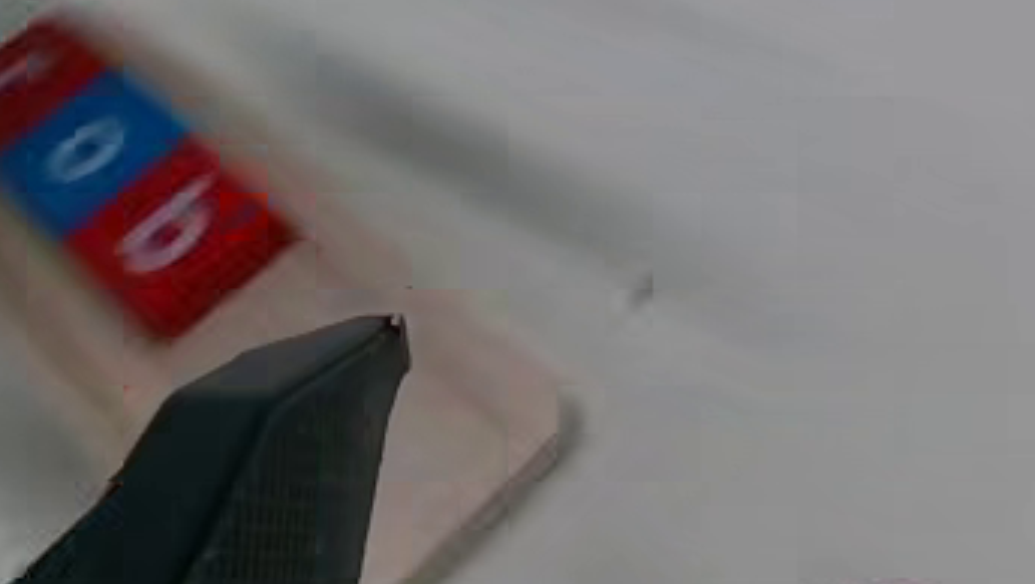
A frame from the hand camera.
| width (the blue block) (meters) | 0.03 |
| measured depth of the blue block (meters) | 0.23 |
